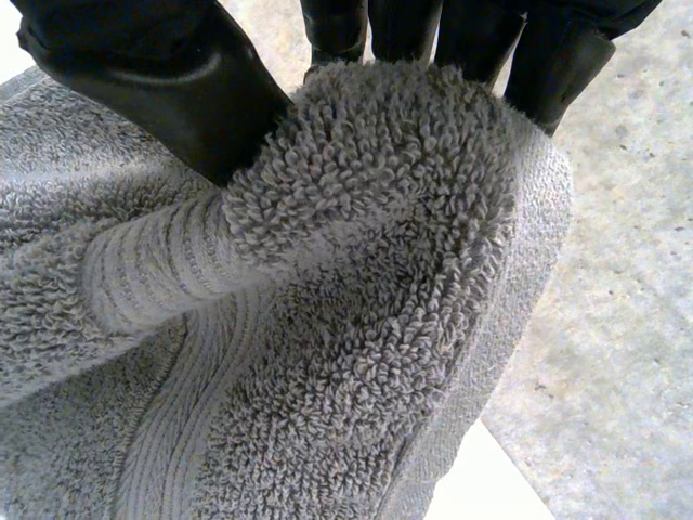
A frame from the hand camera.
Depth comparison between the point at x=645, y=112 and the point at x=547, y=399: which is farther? The point at x=547, y=399.
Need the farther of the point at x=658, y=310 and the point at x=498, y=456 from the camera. The point at x=498, y=456.
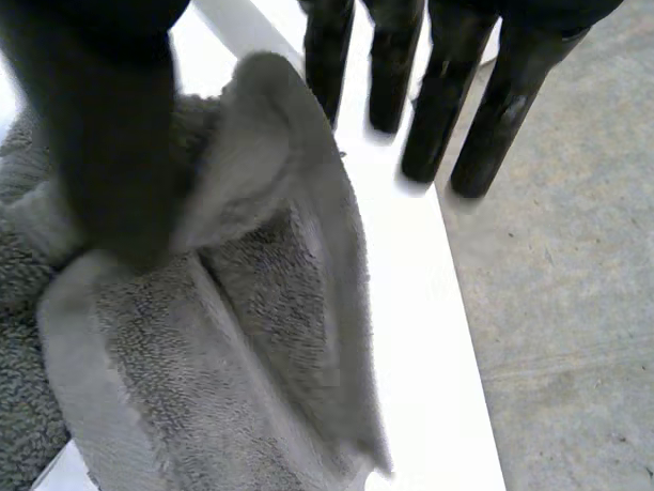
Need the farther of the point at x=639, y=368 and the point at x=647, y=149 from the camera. The point at x=647, y=149.
